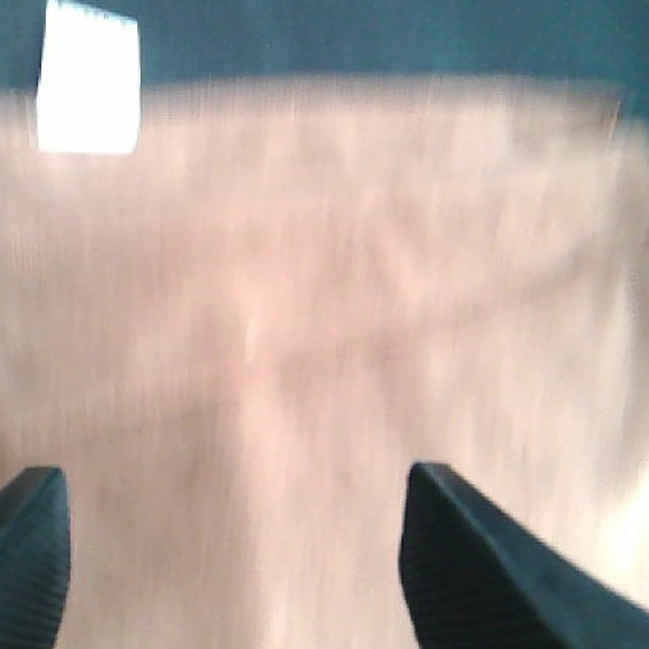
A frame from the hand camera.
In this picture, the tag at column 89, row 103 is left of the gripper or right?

Left.

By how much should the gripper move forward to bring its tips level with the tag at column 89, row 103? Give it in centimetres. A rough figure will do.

12 centimetres.

